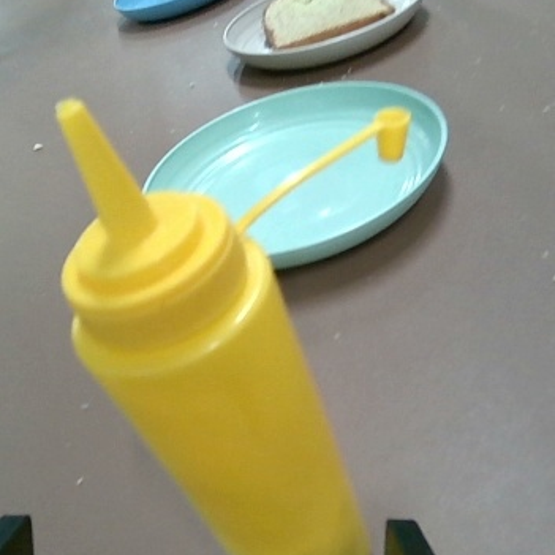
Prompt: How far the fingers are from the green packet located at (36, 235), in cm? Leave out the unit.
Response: Not in the image

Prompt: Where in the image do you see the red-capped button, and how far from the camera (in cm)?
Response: No red-capped button visible

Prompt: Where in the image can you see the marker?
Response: Not in view

Prompt: Give me the depth of the bottle located at (206, 402). I need it in cm. Leave out the unit.
Response: 12.7

